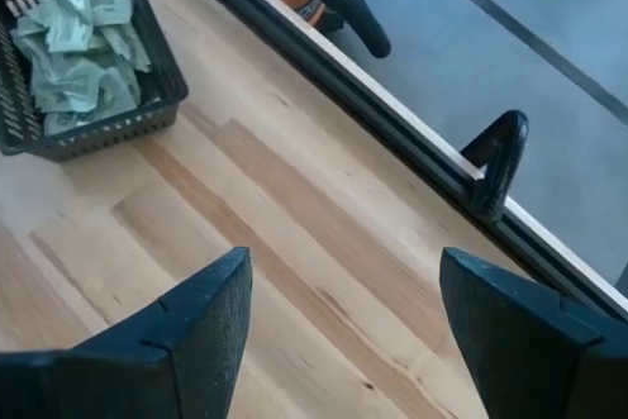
Turn this picture through a half turn: is the black frame rail @ (465, 191) then on the left or right of it?
Answer: left
If you had to nudge the black frame rail @ (465, 191) out of the gripper's reach, which direction, right or left, in the camera frame would you nudge it?
Answer: right
